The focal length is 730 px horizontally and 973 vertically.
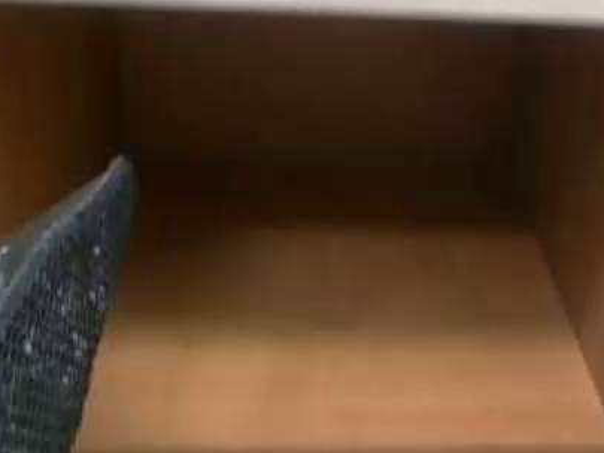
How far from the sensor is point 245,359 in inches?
20.19

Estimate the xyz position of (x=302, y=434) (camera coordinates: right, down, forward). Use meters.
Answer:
(0.001, 0.096, 0.469)

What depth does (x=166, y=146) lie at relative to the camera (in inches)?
27.59

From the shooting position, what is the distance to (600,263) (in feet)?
1.577

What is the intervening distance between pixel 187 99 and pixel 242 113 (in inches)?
2.05

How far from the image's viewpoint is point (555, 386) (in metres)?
0.489

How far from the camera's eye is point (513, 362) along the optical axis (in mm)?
506

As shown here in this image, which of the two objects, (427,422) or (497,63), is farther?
(497,63)

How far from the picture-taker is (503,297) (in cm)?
55.3

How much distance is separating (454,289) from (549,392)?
0.100 m

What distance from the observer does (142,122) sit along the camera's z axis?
69.8 cm

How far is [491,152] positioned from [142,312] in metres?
0.342

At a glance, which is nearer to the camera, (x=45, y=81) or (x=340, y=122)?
(x=45, y=81)

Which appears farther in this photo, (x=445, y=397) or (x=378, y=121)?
(x=378, y=121)

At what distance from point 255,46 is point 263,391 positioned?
0.269 meters

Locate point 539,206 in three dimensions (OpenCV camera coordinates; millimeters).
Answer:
(197, -12, 592)

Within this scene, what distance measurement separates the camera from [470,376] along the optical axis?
1.635 feet

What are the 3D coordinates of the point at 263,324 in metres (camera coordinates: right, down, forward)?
(-0.026, 0.051, 0.536)

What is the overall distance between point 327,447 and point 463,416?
8.9cm

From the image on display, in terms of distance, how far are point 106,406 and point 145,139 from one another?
261 mm

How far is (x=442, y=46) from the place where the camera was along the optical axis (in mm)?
664
